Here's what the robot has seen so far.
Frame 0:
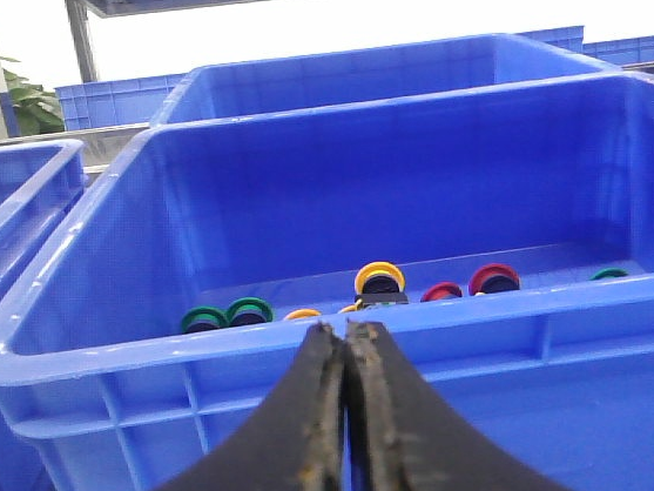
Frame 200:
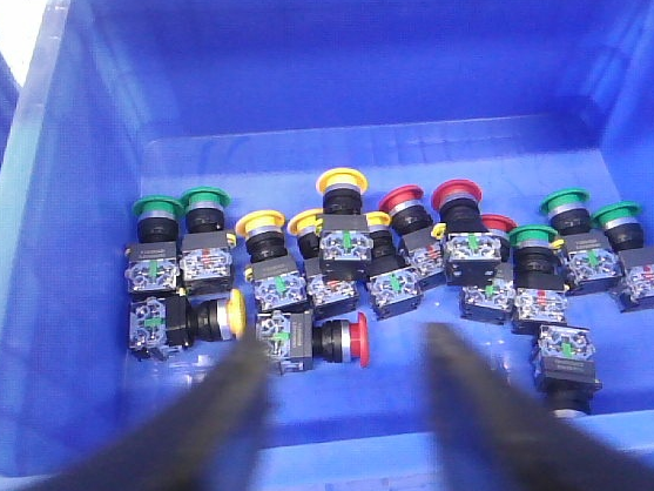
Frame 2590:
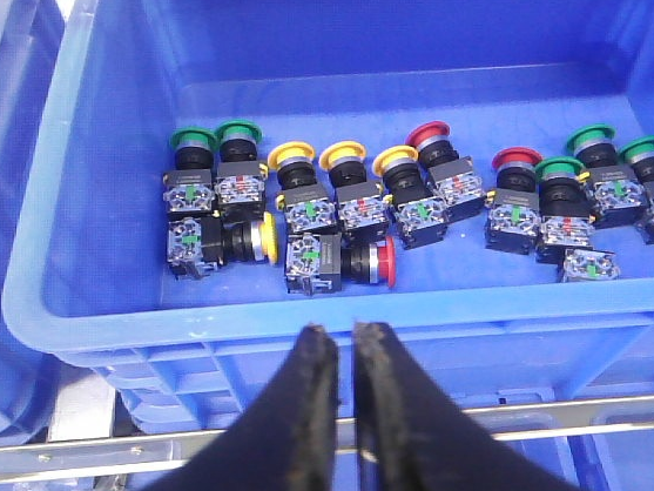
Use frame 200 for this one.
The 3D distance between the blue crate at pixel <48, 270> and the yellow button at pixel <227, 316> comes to 12.1 centimeters.
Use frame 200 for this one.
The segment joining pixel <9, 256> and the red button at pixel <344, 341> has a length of 20.4 centimeters.
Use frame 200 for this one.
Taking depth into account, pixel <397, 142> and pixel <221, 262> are 19.6 centimeters apart.
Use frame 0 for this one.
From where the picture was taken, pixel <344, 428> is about 10.4 centimeters away.
